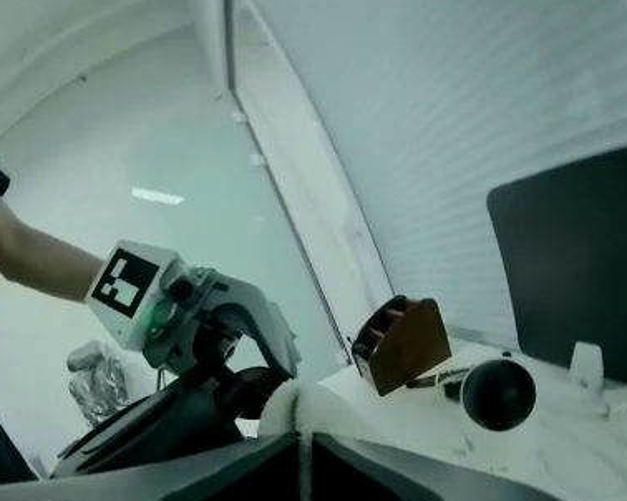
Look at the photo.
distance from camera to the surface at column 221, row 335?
8.3 in
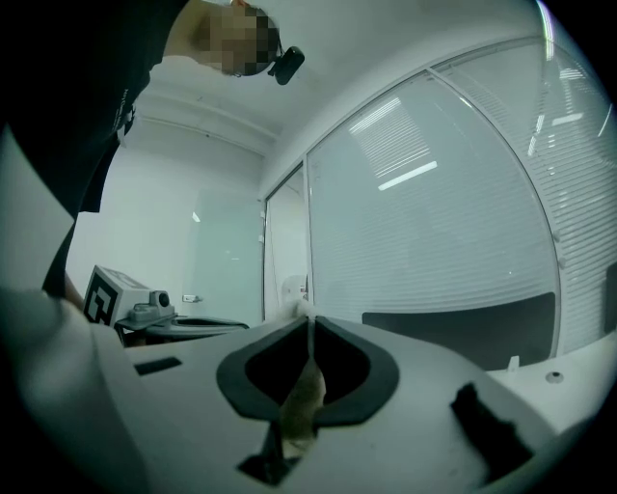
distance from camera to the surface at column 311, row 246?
41.5 in
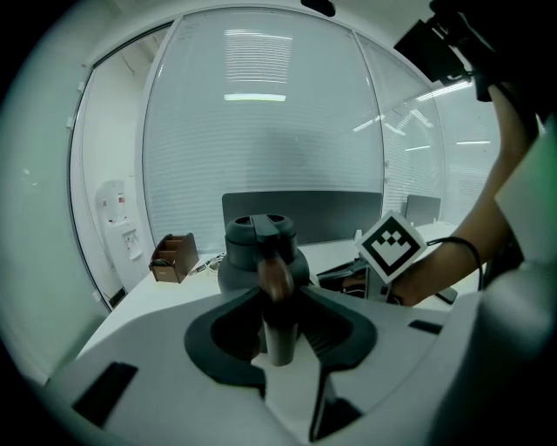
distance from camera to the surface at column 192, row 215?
20.1 in
